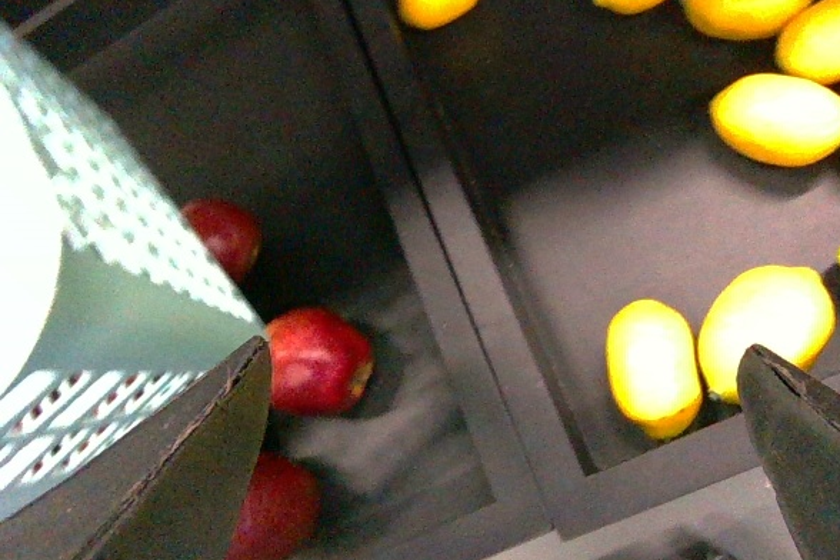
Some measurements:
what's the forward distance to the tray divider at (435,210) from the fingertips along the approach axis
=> About 29.1 centimetres
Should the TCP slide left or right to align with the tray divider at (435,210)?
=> Left
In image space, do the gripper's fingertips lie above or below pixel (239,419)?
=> Above
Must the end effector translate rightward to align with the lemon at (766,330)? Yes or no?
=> Yes
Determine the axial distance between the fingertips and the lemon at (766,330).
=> About 17.4 centimetres
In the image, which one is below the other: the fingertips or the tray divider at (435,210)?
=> The fingertips
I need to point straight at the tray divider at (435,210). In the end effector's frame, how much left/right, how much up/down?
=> Left 2.5 centimetres and down 12.3 centimetres
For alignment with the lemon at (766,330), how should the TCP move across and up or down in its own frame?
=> Right 16.5 centimetres and down 13.7 centimetres
